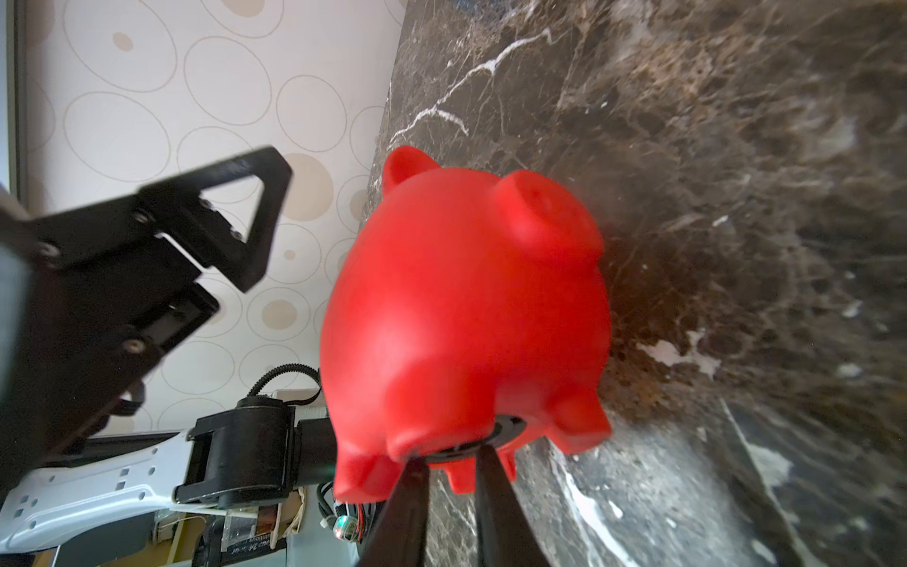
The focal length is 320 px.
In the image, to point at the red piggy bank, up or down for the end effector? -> up
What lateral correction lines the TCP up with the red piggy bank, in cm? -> right: 0.3 centimeters
